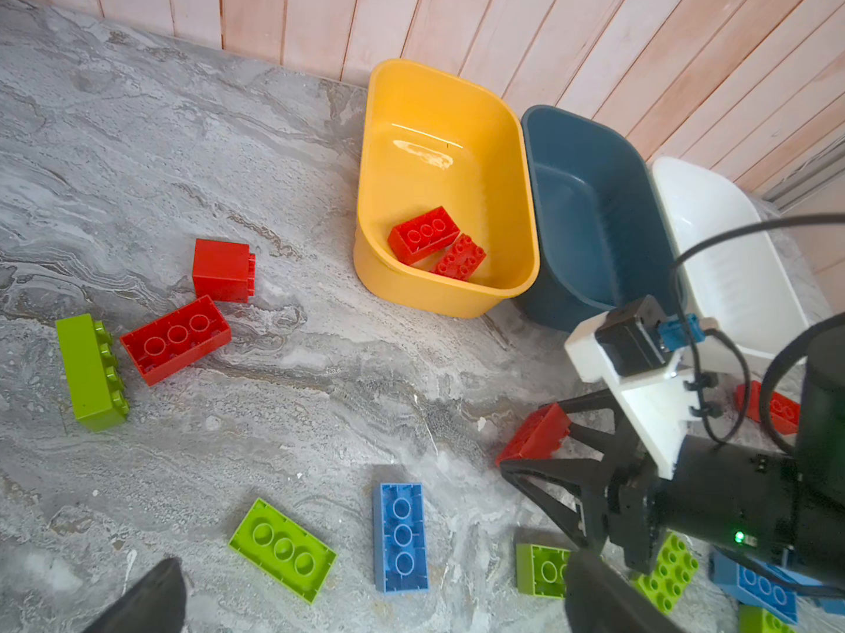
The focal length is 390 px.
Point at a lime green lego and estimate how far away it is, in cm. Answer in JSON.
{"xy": [95, 382], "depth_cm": 23.9}
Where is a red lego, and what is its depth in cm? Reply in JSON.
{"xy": [188, 334], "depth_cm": 27.9}
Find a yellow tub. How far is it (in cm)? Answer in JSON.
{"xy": [442, 133], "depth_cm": 44.7}
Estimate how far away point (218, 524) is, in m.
0.258
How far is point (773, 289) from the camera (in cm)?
44.6
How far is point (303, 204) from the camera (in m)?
0.374
